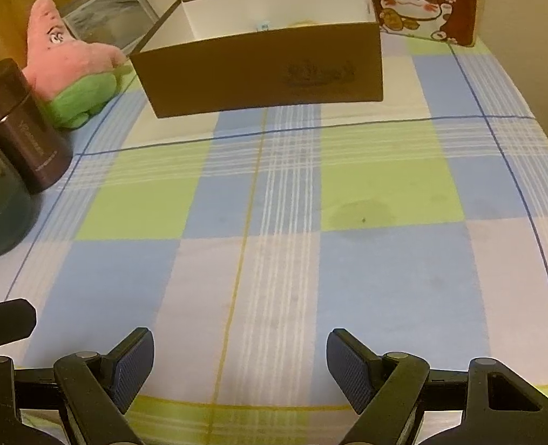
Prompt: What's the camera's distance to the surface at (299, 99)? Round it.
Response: 0.54 meters.

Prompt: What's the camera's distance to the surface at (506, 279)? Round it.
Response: 0.32 meters.

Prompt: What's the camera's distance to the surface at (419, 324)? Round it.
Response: 0.32 meters.

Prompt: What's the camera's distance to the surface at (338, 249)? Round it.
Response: 0.38 meters.

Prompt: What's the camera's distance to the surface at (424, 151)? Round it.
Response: 0.45 meters.

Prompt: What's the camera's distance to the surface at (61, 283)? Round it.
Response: 0.41 meters.

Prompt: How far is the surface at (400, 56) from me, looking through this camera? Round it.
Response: 0.60 meters.

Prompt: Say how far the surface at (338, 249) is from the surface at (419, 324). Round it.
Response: 0.11 meters.

